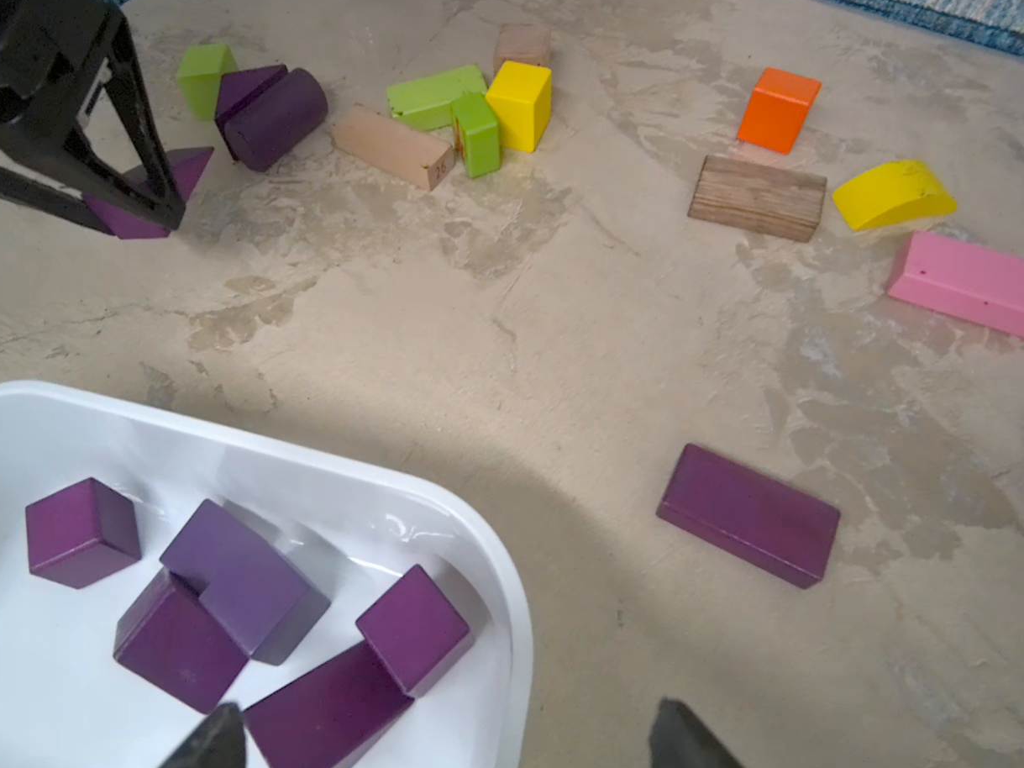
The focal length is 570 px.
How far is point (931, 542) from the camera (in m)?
0.220
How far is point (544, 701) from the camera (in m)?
0.210
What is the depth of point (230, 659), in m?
0.219
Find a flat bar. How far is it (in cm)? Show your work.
Position in the image: (748, 513)
Edges: (734, 554), (769, 476)
Size in pixels = sqrt((769 - 734)**2 + (554 - 476)**2) = 85 px
Actual size ~ 3.2 cm
Distance from the camera = focal length * actual size / size in pixels = 570 * 3.2 / 85 = 21.5 cm
